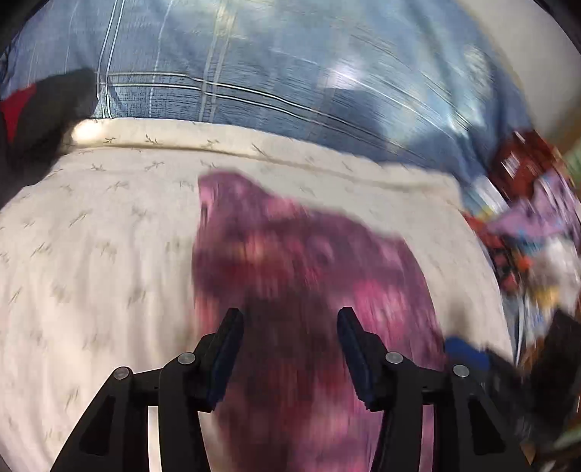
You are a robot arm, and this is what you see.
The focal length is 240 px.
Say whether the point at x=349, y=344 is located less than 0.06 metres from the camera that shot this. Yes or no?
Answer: no
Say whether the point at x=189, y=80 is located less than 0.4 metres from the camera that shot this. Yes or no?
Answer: yes
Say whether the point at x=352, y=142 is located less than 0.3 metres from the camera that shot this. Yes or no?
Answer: no
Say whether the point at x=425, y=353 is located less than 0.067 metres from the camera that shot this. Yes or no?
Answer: no
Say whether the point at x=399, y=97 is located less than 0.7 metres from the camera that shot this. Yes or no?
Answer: yes
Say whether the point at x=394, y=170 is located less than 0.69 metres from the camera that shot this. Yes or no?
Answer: yes
